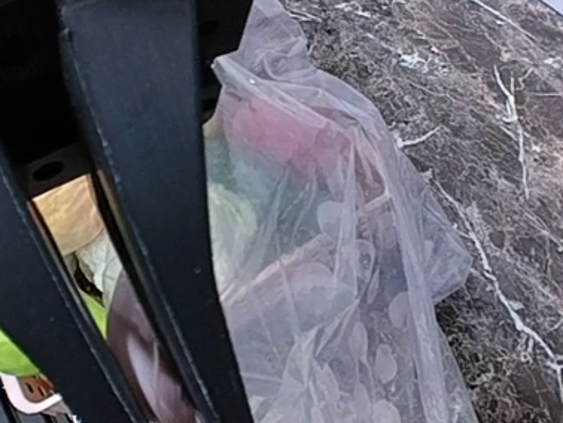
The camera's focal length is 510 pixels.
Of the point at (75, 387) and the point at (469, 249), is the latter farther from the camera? Yep
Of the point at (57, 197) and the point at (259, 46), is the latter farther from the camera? Yep
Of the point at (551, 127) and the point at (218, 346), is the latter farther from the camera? Nope
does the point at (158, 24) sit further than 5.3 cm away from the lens Yep
